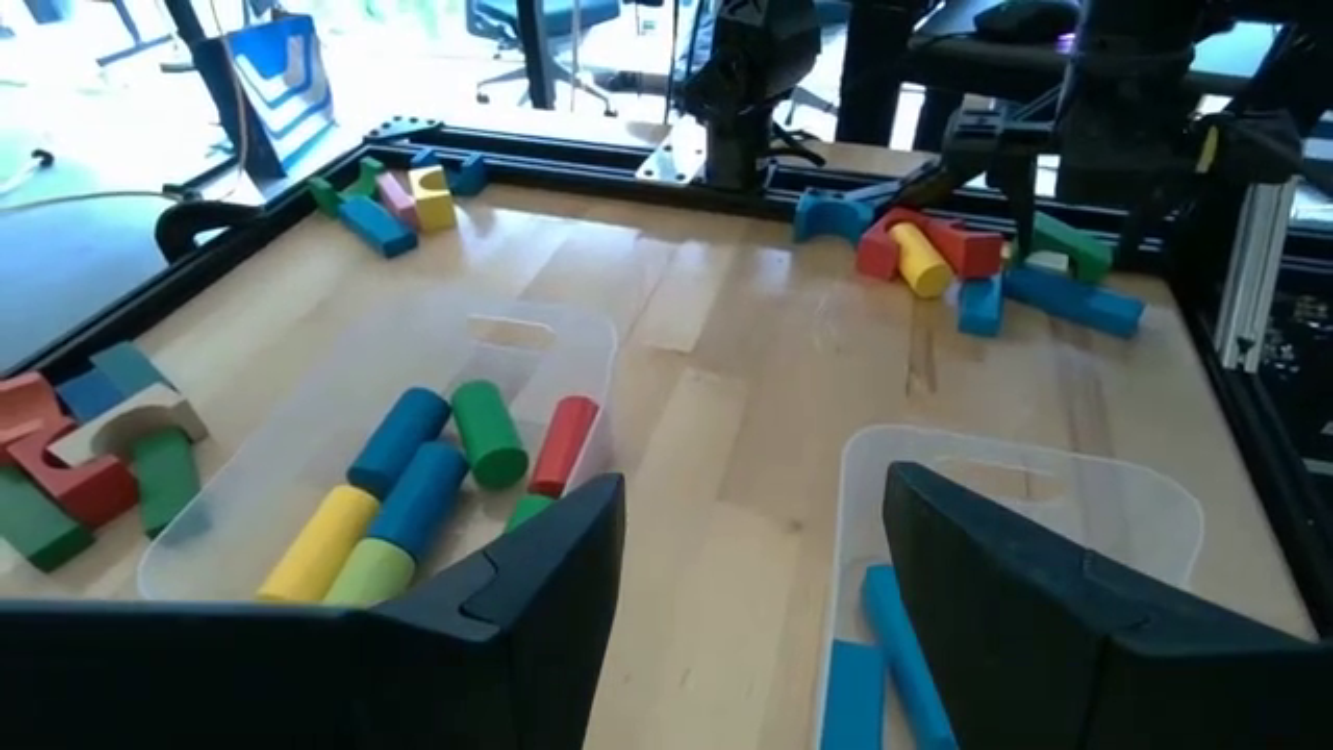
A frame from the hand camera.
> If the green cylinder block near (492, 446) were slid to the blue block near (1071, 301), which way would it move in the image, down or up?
up
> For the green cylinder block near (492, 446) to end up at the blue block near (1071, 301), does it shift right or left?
right
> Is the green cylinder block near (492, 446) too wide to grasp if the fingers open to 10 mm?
yep
